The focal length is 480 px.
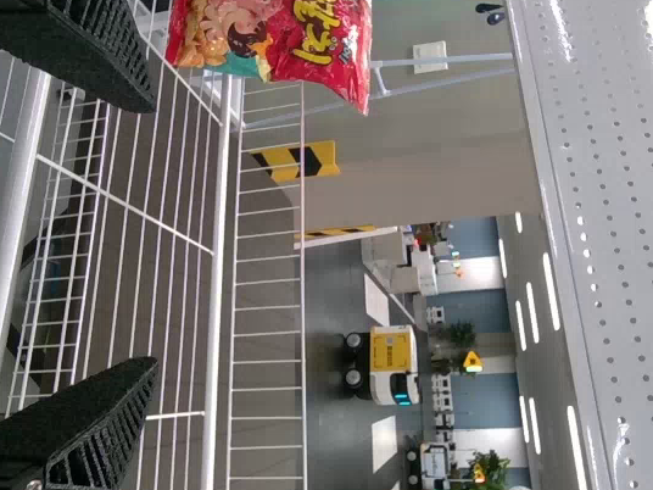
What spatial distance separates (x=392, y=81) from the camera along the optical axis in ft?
5.631

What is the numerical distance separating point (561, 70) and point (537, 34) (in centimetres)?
5.1

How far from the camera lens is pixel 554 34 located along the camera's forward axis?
498 mm

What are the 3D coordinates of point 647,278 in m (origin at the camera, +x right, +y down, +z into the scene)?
(0.286, 0.030, 0.413)

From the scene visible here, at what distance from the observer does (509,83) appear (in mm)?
1567

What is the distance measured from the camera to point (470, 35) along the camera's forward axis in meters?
1.665

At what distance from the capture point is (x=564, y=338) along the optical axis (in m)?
0.418

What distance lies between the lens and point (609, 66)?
0.473m

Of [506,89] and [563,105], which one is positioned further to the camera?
[506,89]

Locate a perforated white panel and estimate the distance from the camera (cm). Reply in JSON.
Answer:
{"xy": [623, 223], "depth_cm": 43.1}

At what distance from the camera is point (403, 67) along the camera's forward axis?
5.647ft

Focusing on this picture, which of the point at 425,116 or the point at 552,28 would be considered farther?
the point at 425,116

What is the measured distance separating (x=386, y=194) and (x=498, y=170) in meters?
0.444

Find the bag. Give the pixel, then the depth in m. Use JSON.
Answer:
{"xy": [275, 21], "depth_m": 0.501}

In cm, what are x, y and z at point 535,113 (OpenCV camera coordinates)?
(21.5, -13.5, 47.9)

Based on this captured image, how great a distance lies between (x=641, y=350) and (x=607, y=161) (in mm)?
179

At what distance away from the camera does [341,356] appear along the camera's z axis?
4.715 meters

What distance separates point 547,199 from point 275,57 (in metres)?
0.315
